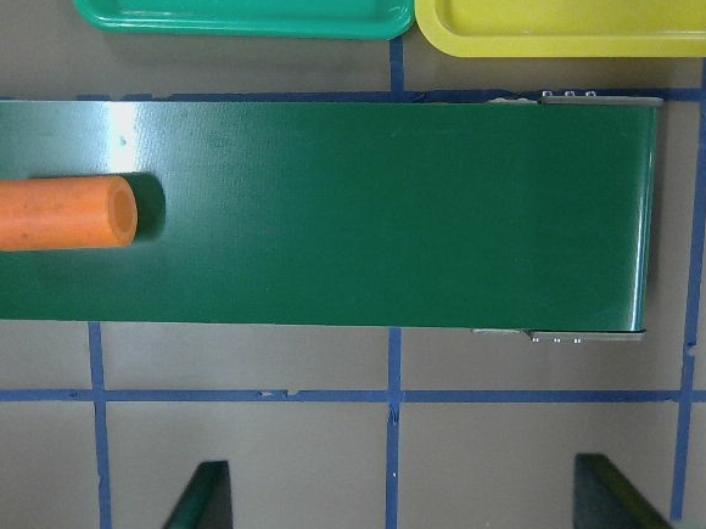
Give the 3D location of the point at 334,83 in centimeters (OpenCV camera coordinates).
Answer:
(-1.4, -14.0, 43.6)

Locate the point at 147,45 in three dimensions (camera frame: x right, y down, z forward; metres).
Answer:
(-0.157, -0.168, 0.436)

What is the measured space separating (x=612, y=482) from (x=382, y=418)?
1.165 ft

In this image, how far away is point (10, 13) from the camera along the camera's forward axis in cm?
43.5

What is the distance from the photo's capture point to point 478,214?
0.377 meters

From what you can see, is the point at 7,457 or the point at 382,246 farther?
the point at 7,457

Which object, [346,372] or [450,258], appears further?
[346,372]

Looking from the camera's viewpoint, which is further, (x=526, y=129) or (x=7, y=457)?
(x=7, y=457)

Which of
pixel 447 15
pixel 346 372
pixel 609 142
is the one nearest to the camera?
pixel 609 142

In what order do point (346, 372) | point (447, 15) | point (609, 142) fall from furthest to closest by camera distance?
1. point (346, 372)
2. point (447, 15)
3. point (609, 142)

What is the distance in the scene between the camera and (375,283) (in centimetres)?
38.4

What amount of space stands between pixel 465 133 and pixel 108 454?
39.1 centimetres

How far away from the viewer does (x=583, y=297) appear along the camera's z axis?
1.249 feet

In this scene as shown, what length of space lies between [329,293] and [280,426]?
152 mm

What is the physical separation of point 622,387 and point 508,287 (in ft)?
0.542

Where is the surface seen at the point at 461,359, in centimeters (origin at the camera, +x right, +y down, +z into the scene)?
(8.9, 7.8, 46.2)

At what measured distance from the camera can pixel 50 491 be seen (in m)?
0.488

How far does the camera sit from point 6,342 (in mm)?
470

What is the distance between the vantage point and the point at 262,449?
477mm

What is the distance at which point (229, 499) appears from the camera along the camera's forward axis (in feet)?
0.485

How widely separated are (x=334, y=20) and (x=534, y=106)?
16.7 cm

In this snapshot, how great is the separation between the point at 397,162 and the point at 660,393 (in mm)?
296

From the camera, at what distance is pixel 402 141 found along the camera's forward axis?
0.373 meters
